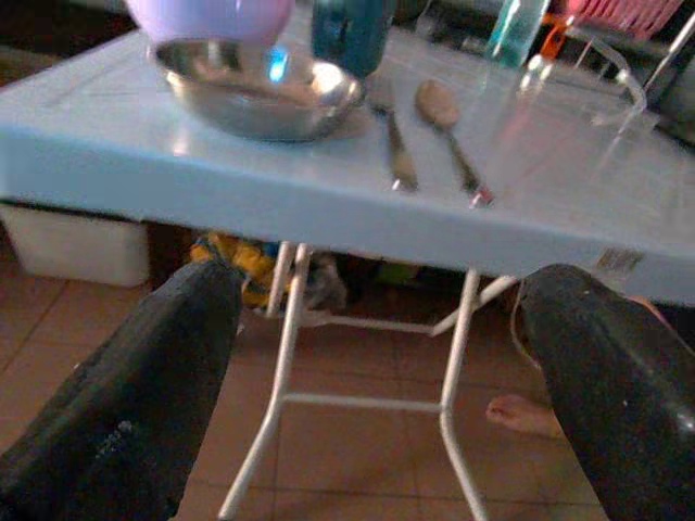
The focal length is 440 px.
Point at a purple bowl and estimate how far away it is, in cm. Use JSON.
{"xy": [250, 21], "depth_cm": 32.3}
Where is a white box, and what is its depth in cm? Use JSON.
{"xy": [57, 244], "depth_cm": 95.3}
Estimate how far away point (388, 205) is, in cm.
24.0
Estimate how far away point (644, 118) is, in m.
0.623
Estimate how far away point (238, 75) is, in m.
0.317
